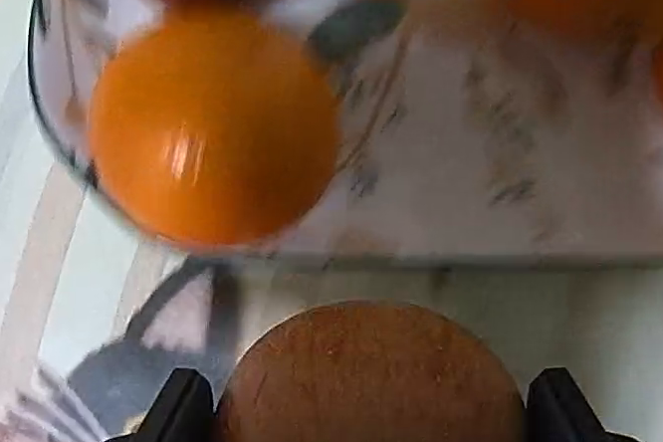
### What is the true 3D distance from the plate at (492,140) to the brownish-red apple at (370,433) (meters)?
0.126

### Find the true width of the large bright orange at (215,118). Answer in meters.
0.057

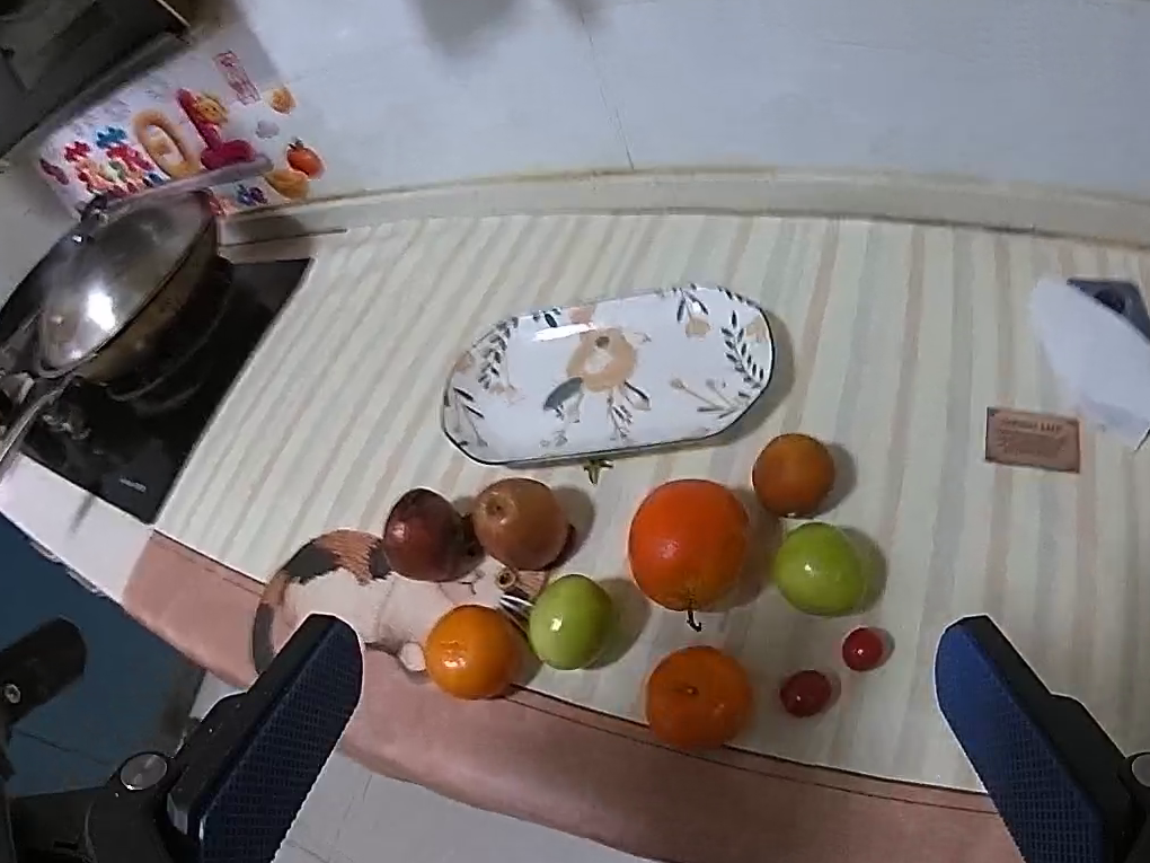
### What is the true 3D distance from the big orange at (472,645) to the white oval plate at (666,366) (meters)?
0.265

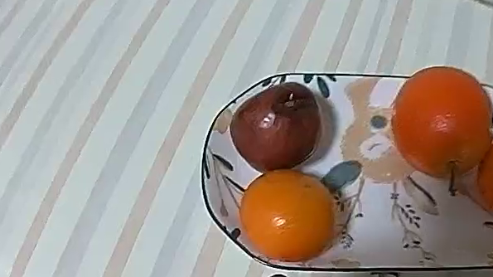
### What is the true 3D distance from the large bright orange at (443,108) to the flowered plate at (402,220) (meters)?
0.090

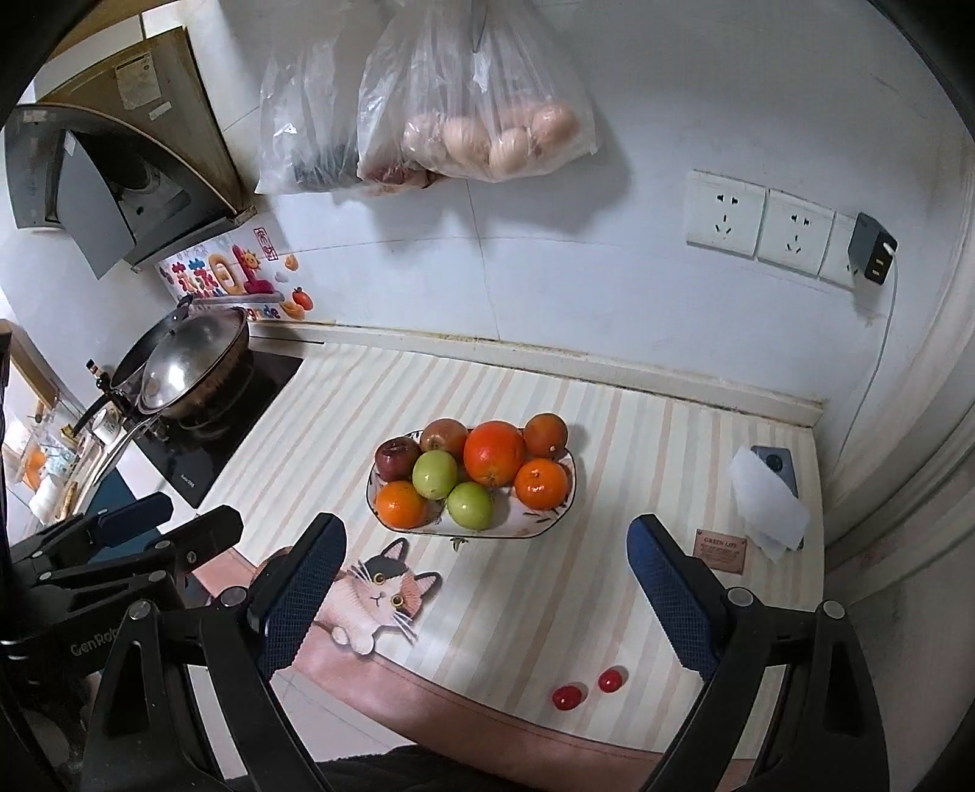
### What is the true 3D distance from the oval patterned fruit plate at (516,521) to the white paper at (777,518) (meters)?
0.334

